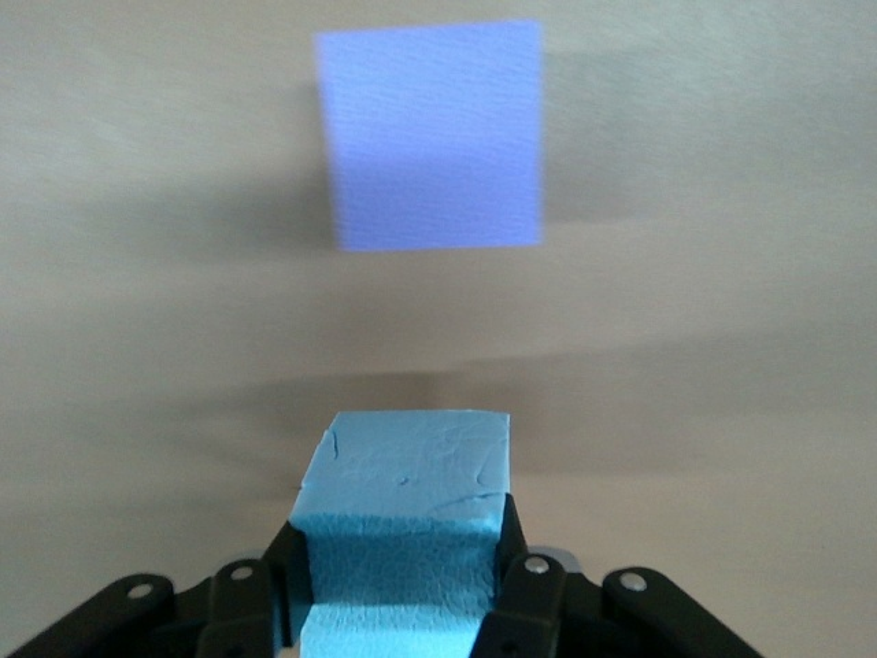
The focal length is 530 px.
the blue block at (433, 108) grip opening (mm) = 59
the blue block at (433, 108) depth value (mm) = 143
